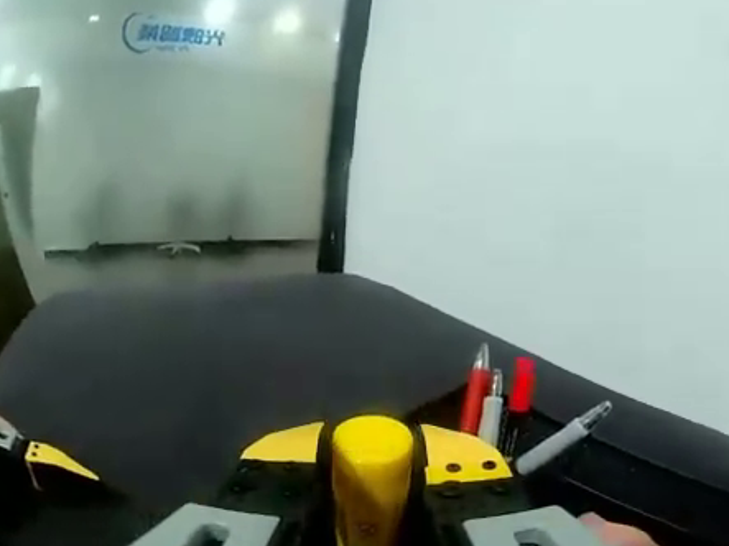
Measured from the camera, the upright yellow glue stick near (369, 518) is 9.8 cm away.
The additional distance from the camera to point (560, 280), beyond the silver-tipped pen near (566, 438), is 28.5 cm.
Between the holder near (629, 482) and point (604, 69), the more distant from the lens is point (604, 69).
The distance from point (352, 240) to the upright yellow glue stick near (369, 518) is 75.0 cm.
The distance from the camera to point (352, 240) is 82.9 cm.
